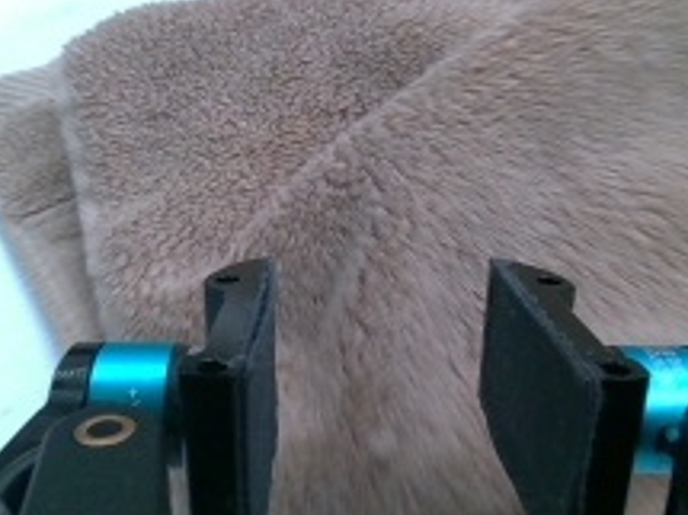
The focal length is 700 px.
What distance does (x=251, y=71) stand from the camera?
19.5 centimetres

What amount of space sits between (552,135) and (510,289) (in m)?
0.08

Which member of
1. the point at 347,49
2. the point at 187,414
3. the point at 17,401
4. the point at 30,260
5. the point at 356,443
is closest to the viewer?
the point at 187,414

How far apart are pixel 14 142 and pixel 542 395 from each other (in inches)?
6.80

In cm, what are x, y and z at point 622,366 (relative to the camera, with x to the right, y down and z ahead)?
(3.0, 1.2, 7.7)

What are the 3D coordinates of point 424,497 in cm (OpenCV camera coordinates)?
(1.4, 4.2, 12.0)

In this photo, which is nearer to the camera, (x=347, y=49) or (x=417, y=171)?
(x=417, y=171)

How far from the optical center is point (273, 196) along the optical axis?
0.17 metres

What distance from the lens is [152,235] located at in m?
0.17

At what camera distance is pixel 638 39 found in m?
0.18

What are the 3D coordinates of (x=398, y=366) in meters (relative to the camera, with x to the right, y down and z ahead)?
(0.011, 0.022, 0.138)

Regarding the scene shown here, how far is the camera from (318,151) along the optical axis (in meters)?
0.18

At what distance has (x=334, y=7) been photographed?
20.9cm

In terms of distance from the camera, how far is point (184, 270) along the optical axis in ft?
0.53

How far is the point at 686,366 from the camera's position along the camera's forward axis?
0.267 feet

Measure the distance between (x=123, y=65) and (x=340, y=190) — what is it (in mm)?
77

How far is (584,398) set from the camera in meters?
0.08

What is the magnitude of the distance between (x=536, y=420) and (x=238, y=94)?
0.13 m

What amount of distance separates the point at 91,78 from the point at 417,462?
0.440ft

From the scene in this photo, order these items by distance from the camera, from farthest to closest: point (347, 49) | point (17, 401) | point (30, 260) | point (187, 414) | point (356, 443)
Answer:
1. point (347, 49)
2. point (30, 260)
3. point (17, 401)
4. point (356, 443)
5. point (187, 414)

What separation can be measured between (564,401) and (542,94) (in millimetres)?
111

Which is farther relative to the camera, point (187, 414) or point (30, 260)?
point (30, 260)
